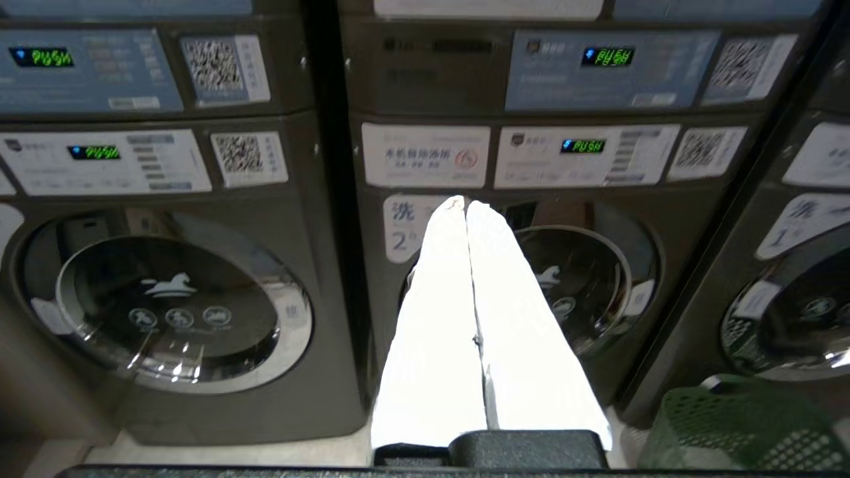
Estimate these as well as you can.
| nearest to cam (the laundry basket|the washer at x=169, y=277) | the washer |
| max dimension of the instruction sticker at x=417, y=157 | 19.7 centimeters |
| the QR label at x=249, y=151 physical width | 9.9 centimeters |
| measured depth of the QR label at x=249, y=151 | 67.6 centimeters |
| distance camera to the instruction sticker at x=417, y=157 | 69.1 centimeters |
